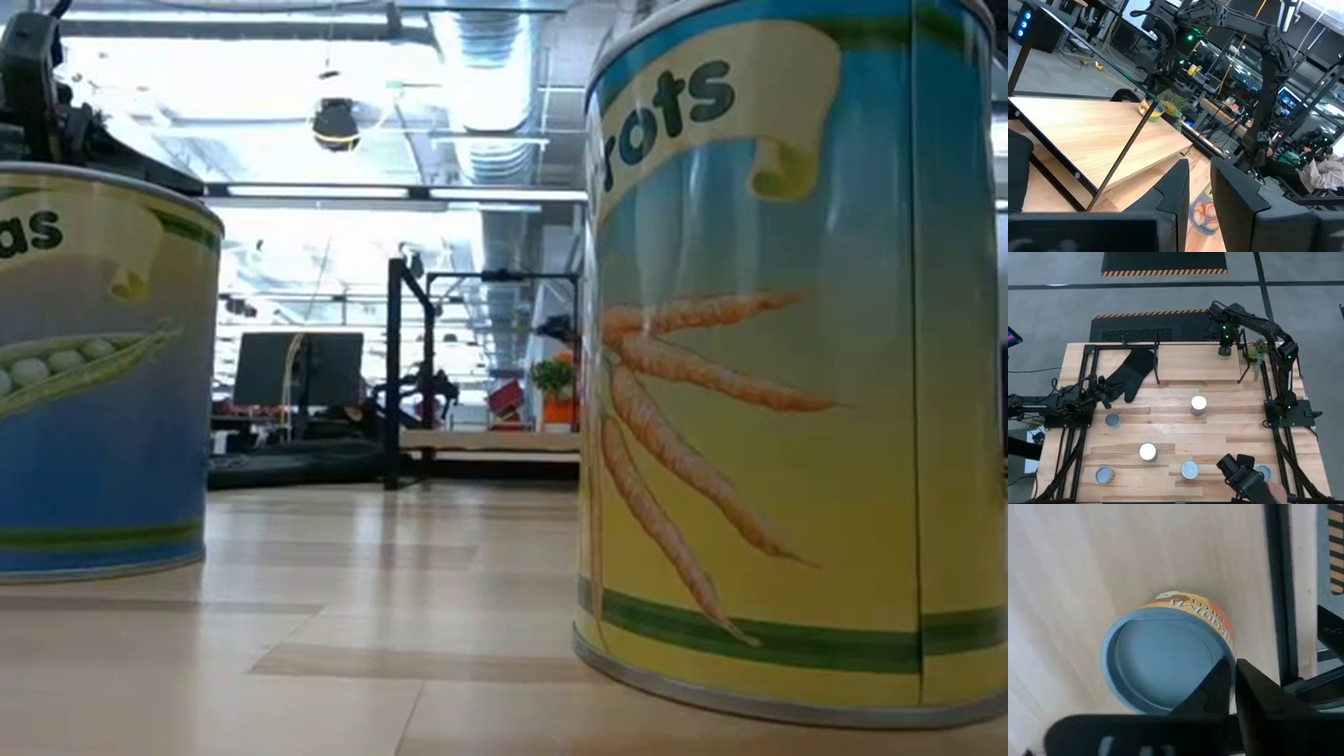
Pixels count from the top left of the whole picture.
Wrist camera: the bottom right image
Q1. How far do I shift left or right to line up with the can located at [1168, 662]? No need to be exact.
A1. Left: 31 mm.

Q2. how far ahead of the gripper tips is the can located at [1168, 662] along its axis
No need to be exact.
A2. ~10 mm.

